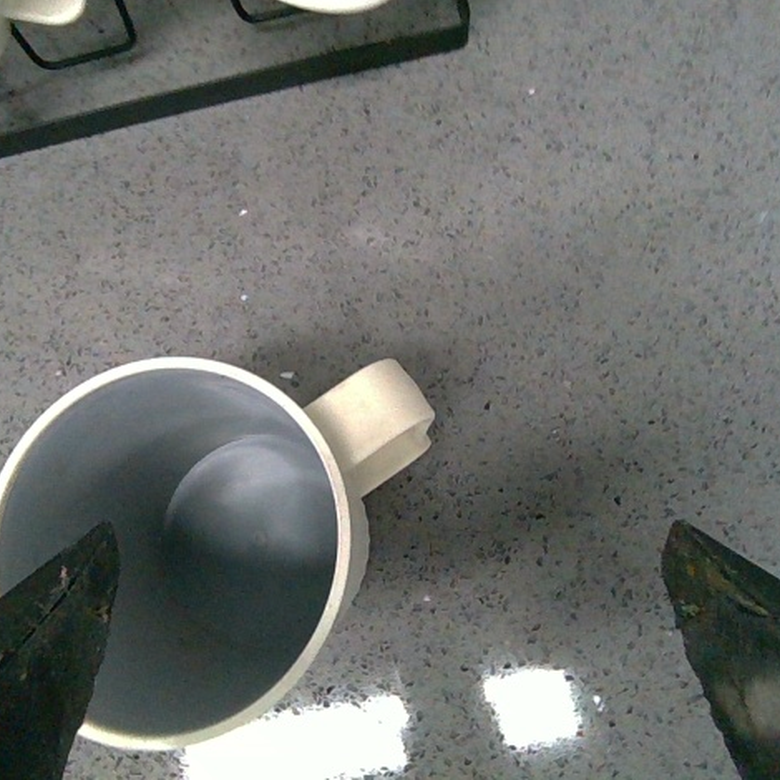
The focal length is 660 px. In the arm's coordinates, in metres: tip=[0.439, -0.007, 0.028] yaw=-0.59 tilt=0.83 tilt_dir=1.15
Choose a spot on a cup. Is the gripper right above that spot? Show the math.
Cup: pixel (229, 488)
Going straight down, the gripper lands at: (415, 563)
Gap right in the picture ≈ -0.066 m
Gap up in the picture ≈ 0.026 m
Picture right, in the arm's axes = (cos(yaw), sin(yaw)) = (cos(-0.59), sin(-0.59)) = (0.831, -0.556)
Picture up, in the arm's axes = (-sin(yaw), cos(yaw)) = (0.556, 0.831)
Move = gap right × picture right + gap up × picture up = -0.066 × (0.831, -0.556) + 0.026 × (0.556, 0.831) = (-0.040, 0.058) m
New position = tip + move = (0.439, -0.007) + (-0.040, 0.058) = (0.399, 0.051) m
Distance to move = √((-0.040)² + 0.058²) = 0.070 m
Lined up (within 0.02 m)? 0.070 ≥ 0.02, so no
